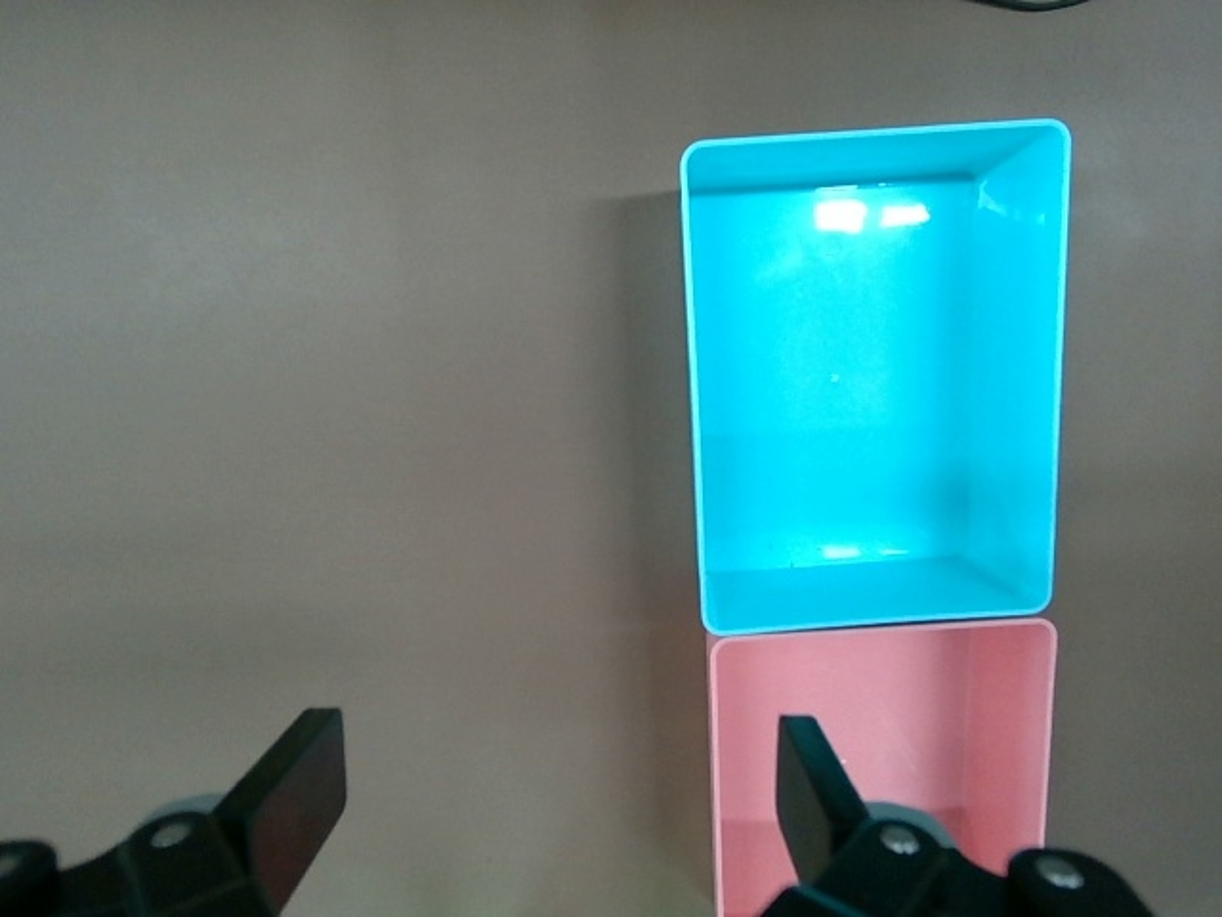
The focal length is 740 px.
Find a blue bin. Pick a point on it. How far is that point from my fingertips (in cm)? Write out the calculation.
Where the fingertips would meet: at (566, 730), depth ≈ 16.4 cm
Blue bin: at (875, 272), depth ≈ 56.5 cm
Ahead = object depth − fingertip depth = 56.5 − 16.4 = 40.1 cm
Right of the fingertips ≈ 21.0 cm
Down from the fingertips ≈ -20.5 cm
Straight-line distance = √(ahead² + right² + down²) = √(40.1² + 21.0² + (-20.5)²) = 49.7 cm
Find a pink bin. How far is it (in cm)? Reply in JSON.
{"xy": [936, 711], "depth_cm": 62.8}
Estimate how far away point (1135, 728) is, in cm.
63.0
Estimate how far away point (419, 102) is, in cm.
54.0
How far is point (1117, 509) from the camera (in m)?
0.597
